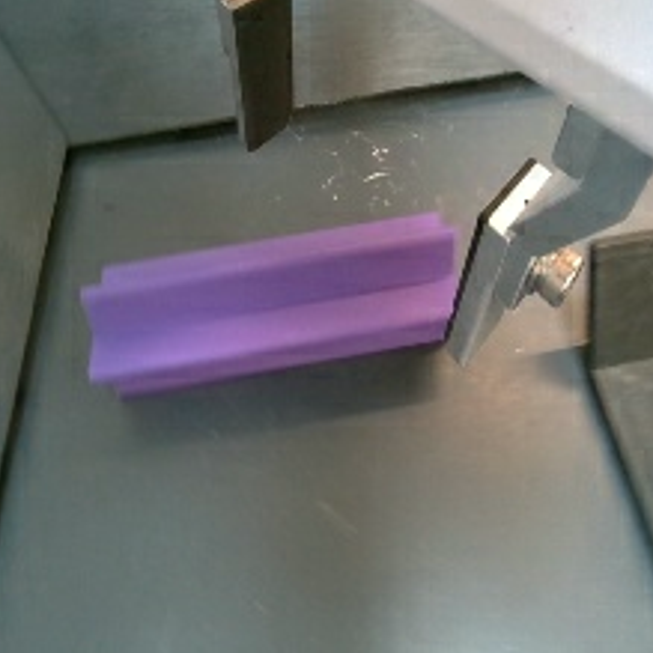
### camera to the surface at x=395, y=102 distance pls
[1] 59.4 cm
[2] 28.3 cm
2

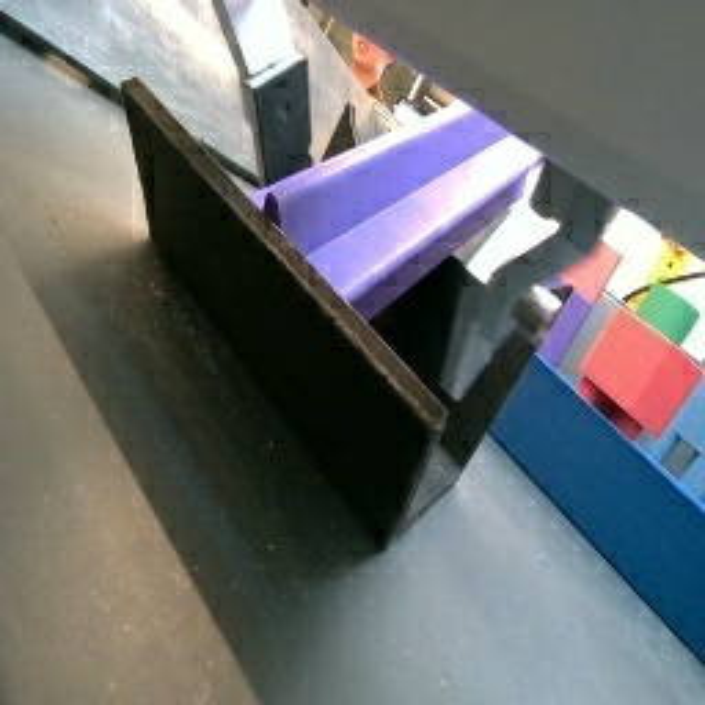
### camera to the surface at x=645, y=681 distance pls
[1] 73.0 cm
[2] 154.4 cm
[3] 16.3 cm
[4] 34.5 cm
3

